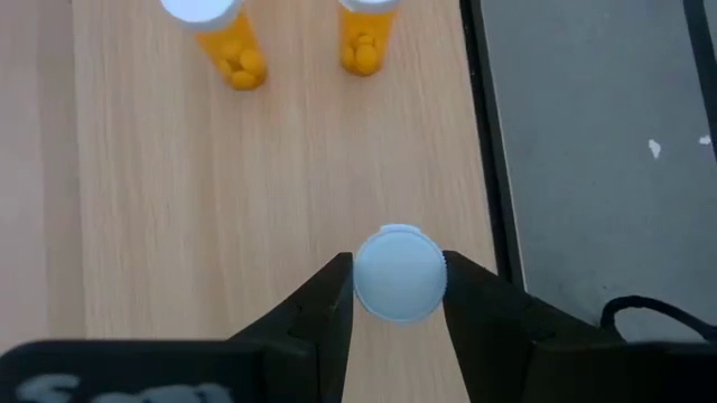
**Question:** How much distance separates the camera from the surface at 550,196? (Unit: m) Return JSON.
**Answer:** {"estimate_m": 1.091}

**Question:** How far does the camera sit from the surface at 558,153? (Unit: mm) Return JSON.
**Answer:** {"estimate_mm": 1107}

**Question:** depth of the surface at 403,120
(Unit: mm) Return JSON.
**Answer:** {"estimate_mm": 179}

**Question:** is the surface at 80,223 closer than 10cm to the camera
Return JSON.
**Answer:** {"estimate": false}

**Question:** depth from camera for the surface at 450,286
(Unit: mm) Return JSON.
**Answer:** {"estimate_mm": 93}

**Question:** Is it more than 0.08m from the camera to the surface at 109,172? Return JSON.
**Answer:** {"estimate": true}

